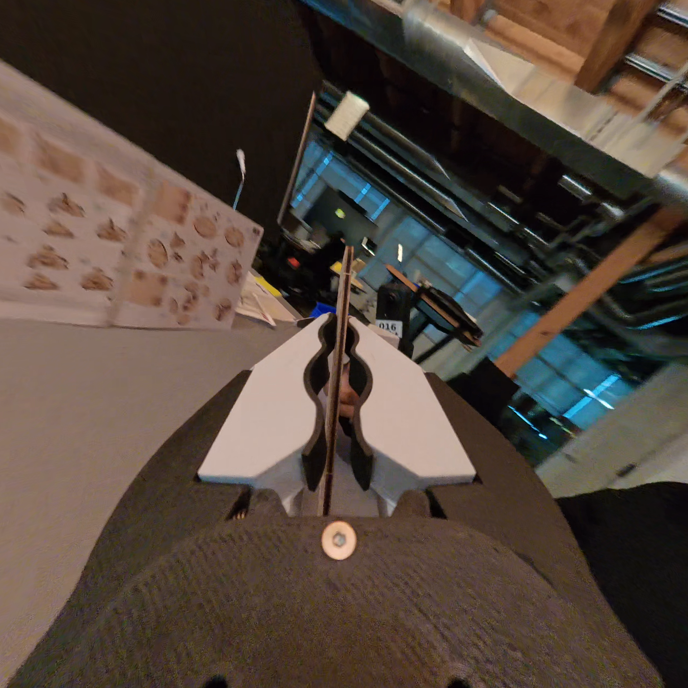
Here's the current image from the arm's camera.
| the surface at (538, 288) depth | 14.6 ft |
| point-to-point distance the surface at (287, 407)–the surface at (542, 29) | 13.3 ft |
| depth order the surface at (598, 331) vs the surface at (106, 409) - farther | The surface at (598, 331) |
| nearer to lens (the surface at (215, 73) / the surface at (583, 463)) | The surface at (215, 73) |
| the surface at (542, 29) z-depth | 8.2 ft |
